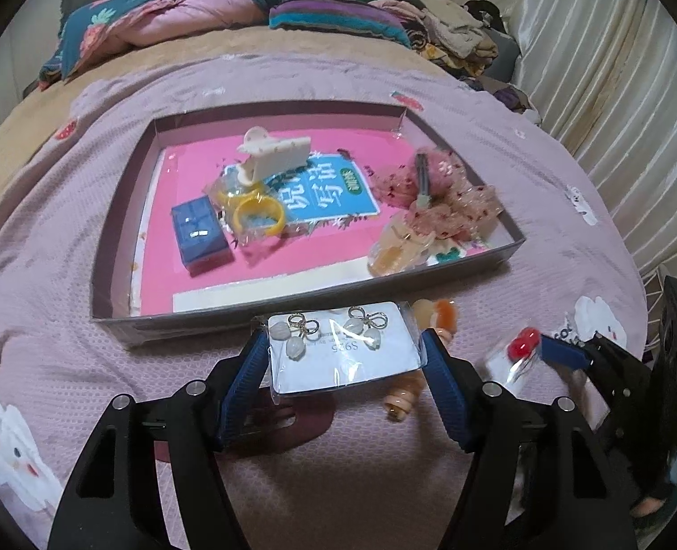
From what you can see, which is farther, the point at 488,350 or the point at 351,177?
the point at 351,177

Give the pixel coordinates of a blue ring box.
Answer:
(200, 233)

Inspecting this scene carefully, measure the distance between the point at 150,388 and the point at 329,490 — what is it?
4.48 inches

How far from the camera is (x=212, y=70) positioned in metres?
0.352

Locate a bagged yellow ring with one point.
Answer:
[259, 210]

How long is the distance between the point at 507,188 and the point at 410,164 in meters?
0.177

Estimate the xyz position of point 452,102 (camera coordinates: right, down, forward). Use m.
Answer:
(0.227, -0.345, 0.437)

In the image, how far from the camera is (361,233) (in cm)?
20.7

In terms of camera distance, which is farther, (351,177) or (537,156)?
(537,156)

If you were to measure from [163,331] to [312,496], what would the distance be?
0.116 metres

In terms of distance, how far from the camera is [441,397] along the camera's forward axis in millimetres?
85

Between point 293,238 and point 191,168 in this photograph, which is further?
point 191,168

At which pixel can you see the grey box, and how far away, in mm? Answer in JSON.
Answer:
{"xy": [187, 329], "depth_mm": 125}

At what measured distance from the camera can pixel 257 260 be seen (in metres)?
0.178

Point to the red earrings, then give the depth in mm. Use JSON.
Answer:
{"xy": [524, 344], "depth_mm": 146}

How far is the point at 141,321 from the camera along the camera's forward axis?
0.350 feet

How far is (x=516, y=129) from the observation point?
18.09 inches

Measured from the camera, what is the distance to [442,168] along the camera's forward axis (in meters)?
0.190

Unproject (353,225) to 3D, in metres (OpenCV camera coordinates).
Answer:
(0.012, -0.038, 0.209)

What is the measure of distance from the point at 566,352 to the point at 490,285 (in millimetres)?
90

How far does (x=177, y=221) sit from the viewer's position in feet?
0.506
